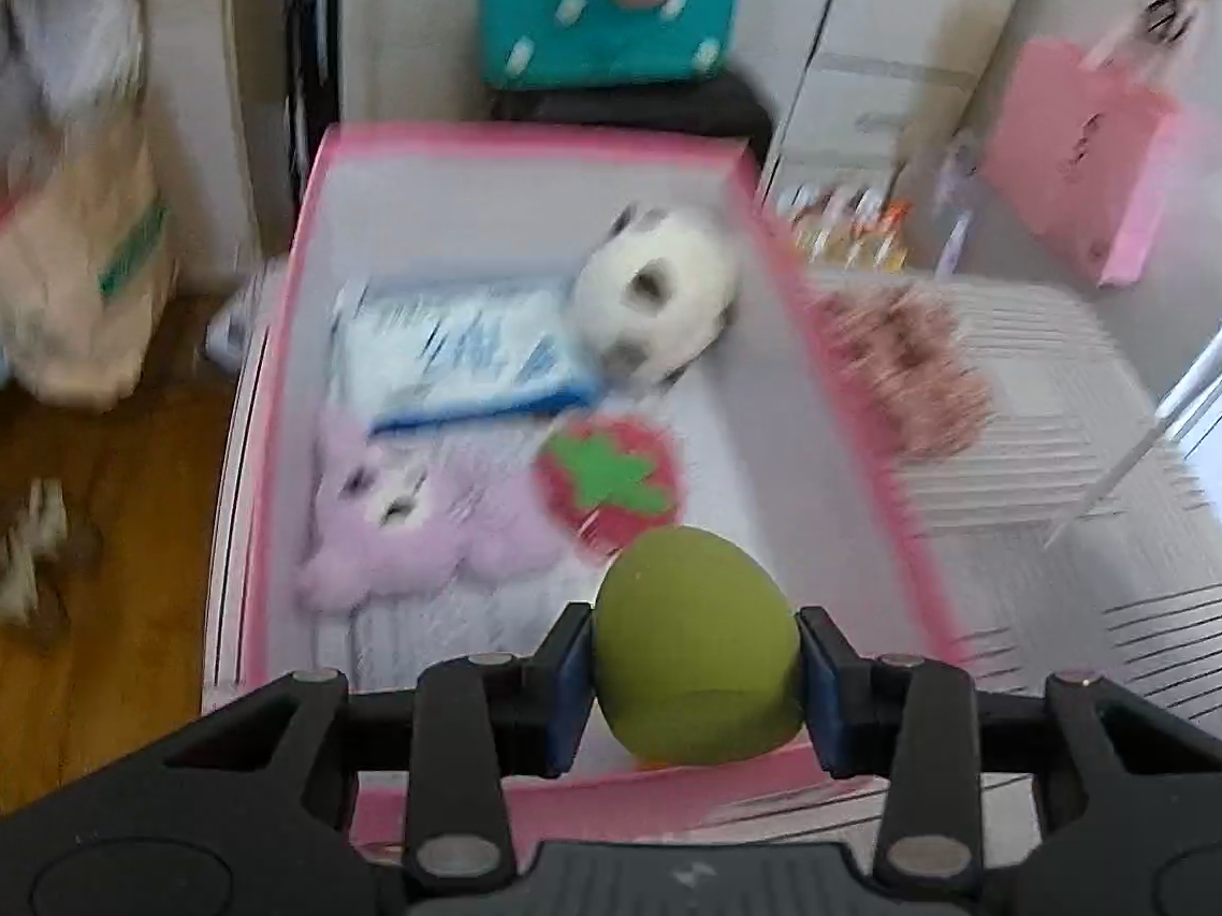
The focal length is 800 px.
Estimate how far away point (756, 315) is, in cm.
36.5
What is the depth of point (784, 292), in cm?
33.6
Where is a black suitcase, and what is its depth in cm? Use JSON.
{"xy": [640, 97], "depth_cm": 89.4}
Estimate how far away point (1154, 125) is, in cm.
82.1
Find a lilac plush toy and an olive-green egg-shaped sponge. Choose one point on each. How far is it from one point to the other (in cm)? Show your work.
Lilac plush toy: pixel (405, 515), depth ≈ 28.7 cm
Olive-green egg-shaped sponge: pixel (698, 649), depth ≈ 12.7 cm
Offset across the image ≈ 10.8 cm
Depth offset = 28.7 − 12.7 = 16.0 cm
Total distance = √(offset across the image² + depth offset²) = √(10.8² + 16.0²) = 19.3 cm
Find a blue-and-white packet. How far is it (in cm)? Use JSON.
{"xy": [460, 349], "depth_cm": 37.2}
